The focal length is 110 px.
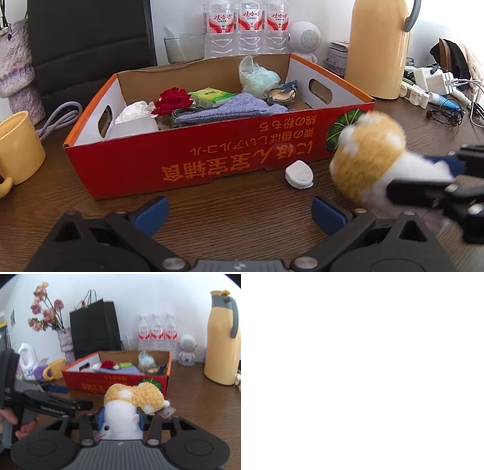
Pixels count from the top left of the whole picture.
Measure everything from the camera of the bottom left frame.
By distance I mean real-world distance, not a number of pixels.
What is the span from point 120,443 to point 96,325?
20.98 inches

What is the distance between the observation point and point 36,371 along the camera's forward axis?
1.385ft

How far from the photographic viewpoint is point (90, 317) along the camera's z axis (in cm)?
47.2

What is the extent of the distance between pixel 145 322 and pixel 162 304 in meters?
0.133

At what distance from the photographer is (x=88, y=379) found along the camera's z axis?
0.981 feet

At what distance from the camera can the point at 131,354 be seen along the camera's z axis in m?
0.456

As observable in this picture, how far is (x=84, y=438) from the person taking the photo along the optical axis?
0.193ft

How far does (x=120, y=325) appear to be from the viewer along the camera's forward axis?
1.791 ft

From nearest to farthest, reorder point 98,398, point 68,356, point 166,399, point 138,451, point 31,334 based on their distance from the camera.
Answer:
point 138,451 < point 166,399 < point 98,398 < point 68,356 < point 31,334

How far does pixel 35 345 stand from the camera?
3.200 ft

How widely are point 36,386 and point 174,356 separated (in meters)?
0.521

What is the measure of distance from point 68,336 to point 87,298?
27.4 centimetres

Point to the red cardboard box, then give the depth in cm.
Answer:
(105, 381), 27.7 cm

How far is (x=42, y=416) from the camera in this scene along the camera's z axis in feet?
0.817

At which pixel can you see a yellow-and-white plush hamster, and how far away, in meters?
(132, 396), 0.135 meters

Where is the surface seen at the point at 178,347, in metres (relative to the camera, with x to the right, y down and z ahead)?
(0.261, -0.162, 0.441)

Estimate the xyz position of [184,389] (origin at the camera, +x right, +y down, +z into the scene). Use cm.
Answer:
(17.8, 1.9, 27.9)

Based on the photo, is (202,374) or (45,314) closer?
(202,374)

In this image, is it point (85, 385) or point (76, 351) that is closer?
point (85, 385)
